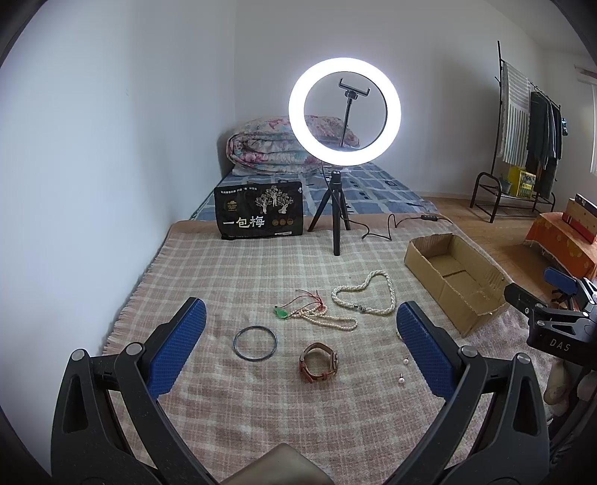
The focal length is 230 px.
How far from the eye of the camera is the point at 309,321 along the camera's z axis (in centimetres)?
38.4

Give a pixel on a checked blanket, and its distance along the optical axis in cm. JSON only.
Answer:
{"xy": [231, 269], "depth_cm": 50.6}

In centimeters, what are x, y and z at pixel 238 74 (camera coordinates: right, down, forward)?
(-44.2, -117.3, 134.3)

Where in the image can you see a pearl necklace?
(368, 296)

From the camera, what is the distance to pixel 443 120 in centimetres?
156.9

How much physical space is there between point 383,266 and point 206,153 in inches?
35.32

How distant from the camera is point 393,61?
4.363ft

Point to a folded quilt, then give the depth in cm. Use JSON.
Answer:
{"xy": [269, 149], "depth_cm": 119.9}

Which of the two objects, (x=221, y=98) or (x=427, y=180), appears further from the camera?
(x=427, y=180)

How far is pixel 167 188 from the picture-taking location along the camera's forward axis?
2.033ft

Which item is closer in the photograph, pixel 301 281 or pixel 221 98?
pixel 301 281

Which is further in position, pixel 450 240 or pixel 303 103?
pixel 450 240

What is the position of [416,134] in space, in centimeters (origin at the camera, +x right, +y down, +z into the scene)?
(101.2, -85.9, 165.6)

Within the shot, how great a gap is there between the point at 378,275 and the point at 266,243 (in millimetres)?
299

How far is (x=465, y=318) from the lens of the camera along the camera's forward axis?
1.017ft

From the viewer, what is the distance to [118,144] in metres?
0.358

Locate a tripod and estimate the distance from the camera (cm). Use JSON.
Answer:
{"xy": [337, 208], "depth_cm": 56.7}

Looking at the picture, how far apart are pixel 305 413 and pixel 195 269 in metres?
0.395

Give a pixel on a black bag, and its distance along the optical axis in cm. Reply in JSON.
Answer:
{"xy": [259, 212], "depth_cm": 60.6}

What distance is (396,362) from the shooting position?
299 mm

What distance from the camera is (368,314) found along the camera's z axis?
1.287ft

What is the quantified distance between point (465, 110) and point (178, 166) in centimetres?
233.1

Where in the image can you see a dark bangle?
[255, 343]
